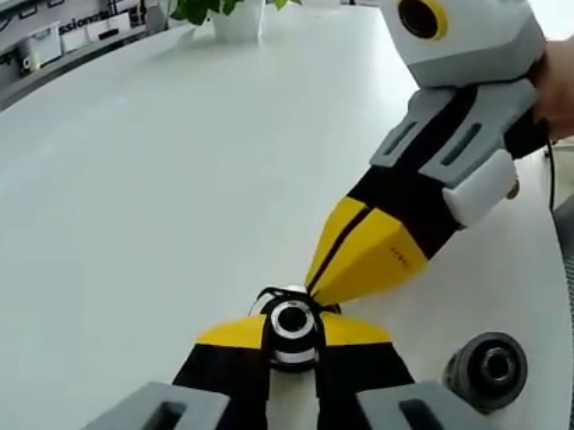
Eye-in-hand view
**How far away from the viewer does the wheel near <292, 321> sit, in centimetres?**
About 13 centimetres

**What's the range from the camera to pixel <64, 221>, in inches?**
About 8 inches

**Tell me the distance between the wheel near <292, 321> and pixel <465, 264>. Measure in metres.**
About 0.12 metres

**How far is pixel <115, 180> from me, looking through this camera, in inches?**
About 10 inches

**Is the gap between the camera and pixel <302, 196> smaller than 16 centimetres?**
Nope

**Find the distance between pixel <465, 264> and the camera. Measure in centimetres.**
About 16 centimetres

